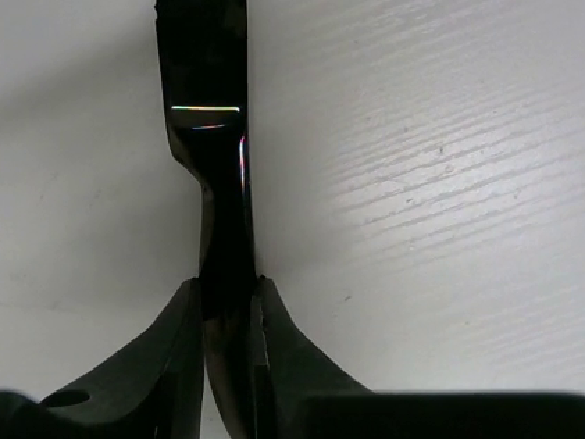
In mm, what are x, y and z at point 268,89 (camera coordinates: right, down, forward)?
(-6, -30, 129)

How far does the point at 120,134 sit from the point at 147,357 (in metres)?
0.064

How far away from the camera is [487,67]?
130mm

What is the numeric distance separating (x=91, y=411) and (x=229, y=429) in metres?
0.108

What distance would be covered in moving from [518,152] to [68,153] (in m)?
0.112

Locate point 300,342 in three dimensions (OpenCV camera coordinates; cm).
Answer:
(0.1, 2.2, 9.9)

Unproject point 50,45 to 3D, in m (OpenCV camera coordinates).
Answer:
(-0.056, -0.040, 0.122)

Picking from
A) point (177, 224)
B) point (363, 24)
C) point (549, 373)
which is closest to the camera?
point (363, 24)

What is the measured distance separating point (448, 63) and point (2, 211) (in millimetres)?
119

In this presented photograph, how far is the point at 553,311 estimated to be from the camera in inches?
6.40

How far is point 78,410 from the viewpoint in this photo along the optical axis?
0.211 ft

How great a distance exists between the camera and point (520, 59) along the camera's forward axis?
0.424ft

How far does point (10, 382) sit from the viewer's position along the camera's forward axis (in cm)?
16.9

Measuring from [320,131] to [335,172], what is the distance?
1.2cm

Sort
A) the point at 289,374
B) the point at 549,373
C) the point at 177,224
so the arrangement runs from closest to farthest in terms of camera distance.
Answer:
the point at 289,374, the point at 177,224, the point at 549,373

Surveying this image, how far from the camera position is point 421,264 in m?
0.153

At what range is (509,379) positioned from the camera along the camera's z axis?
0.571ft

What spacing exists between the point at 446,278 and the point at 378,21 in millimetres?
72

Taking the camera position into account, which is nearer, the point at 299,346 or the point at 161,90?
the point at 299,346

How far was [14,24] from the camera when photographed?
12.0cm

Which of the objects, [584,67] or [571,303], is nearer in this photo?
[584,67]

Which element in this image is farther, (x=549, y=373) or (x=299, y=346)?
(x=549, y=373)

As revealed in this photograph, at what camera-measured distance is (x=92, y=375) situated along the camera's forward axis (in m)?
0.083
